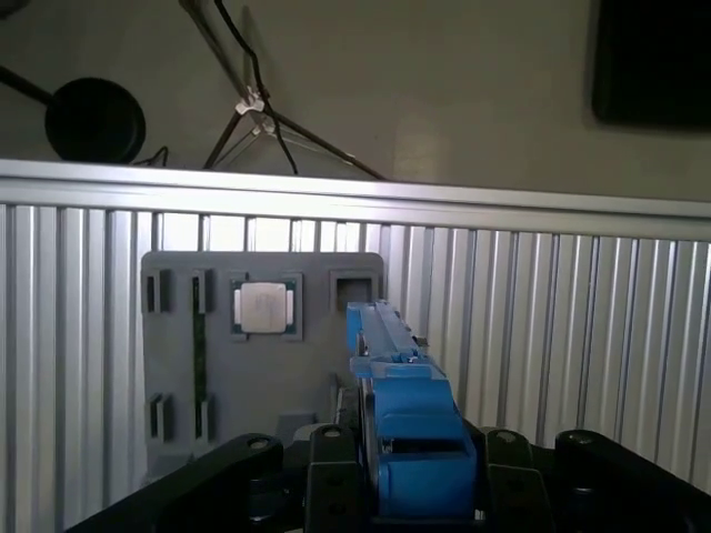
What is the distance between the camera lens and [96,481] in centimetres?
38.4

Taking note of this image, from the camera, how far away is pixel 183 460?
0.370m

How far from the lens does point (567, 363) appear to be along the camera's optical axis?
415 mm

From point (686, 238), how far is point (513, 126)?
90.4 cm

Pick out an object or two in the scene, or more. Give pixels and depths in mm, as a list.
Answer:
- table slats (556,333): 411 mm
- bracket (417,432): 106 mm
- grey fixture (178,366): 377 mm

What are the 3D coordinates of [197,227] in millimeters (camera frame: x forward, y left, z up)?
(379, 136, 39)

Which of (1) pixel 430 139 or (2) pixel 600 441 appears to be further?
(1) pixel 430 139

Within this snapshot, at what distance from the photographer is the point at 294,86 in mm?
1175

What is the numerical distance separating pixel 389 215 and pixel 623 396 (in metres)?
0.290

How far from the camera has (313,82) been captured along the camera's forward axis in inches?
46.41

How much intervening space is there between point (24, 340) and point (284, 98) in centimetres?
96.2

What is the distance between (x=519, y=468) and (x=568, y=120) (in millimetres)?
1371

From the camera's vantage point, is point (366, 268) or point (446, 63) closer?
point (366, 268)

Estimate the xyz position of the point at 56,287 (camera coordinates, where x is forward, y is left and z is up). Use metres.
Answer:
(0.374, 0.257, -0.012)

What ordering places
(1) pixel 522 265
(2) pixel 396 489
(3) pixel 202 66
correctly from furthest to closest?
(3) pixel 202 66 > (1) pixel 522 265 > (2) pixel 396 489

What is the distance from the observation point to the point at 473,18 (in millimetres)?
1216

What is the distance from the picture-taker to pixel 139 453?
1.264ft

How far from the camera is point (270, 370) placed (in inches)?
15.10
